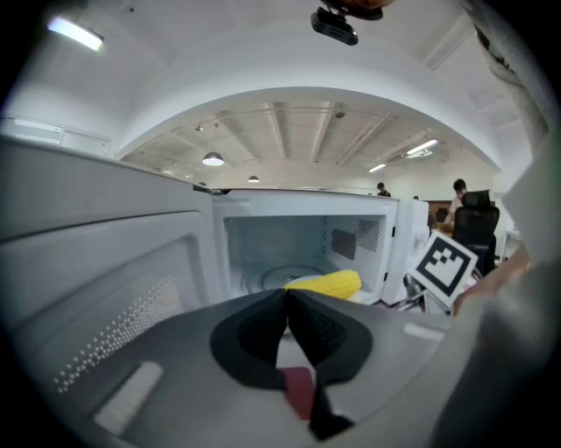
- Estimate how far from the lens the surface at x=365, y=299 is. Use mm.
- 238 mm
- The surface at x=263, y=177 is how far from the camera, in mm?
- 4944 mm
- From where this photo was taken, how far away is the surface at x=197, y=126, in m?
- 2.180 m
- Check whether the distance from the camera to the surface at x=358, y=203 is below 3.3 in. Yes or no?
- No
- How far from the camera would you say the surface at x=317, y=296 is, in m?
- 0.085 m
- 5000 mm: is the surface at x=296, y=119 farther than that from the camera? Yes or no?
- No
